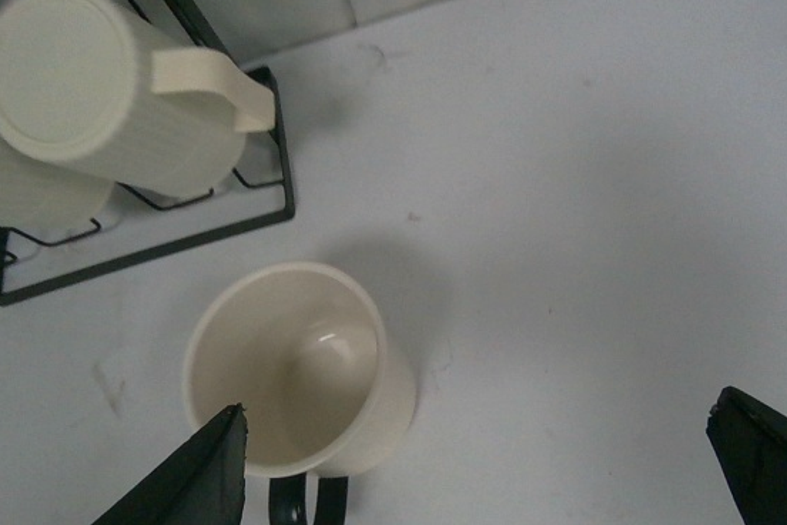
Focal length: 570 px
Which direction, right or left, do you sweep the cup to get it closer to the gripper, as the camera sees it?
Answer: Right
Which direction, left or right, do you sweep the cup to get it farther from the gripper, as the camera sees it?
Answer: Left
